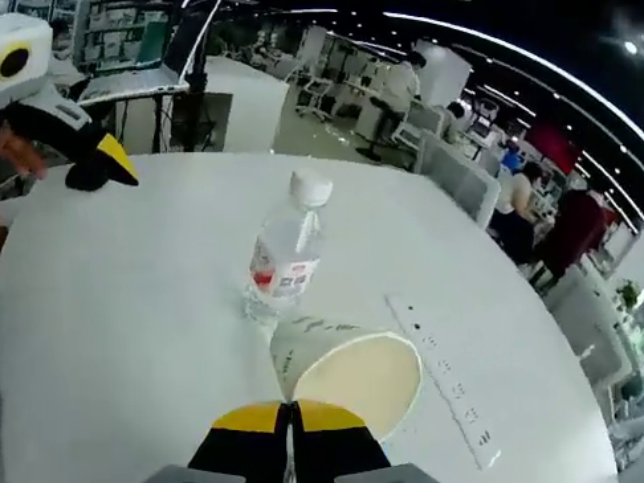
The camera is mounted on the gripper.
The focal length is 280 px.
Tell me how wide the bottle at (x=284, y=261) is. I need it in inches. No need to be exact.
2 in.
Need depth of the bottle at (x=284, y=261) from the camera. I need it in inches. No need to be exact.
10 in.
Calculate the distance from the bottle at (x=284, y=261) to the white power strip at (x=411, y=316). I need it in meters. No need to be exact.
0.27 m.
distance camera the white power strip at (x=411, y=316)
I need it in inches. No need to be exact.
16 in.
